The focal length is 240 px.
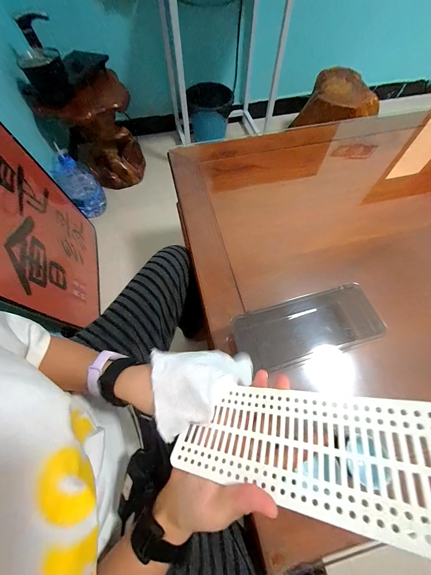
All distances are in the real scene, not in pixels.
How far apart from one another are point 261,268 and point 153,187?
97.0 centimetres

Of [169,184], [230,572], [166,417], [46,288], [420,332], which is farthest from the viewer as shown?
[169,184]

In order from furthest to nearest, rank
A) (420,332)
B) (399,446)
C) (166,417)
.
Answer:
(420,332) → (166,417) → (399,446)

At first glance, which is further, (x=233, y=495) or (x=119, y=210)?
(x=119, y=210)

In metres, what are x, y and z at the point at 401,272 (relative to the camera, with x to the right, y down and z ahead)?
(0.440, -0.037, 0.563)

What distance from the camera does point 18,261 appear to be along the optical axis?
0.70 meters

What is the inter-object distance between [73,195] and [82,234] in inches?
9.72

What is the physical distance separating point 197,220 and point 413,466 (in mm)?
598

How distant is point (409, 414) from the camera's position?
179 millimetres

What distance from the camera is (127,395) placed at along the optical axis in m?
0.27

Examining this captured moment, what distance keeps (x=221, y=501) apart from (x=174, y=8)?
4.494ft

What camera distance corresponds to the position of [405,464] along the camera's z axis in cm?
16.7

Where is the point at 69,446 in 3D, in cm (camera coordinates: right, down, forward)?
(-13.6, 14.8, 22.2)

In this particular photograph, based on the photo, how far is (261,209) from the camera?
625 millimetres

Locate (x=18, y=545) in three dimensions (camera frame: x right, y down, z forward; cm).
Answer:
(-14.0, 18.3, 16.9)

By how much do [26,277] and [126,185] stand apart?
0.86 metres

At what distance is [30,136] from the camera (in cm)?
106.8

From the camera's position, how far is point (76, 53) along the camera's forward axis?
983 mm

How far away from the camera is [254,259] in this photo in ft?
2.08

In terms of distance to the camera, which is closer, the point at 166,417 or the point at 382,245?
the point at 166,417

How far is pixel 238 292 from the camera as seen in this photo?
0.65m

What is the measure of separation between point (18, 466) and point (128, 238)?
1199 millimetres

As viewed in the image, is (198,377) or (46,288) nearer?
(198,377)
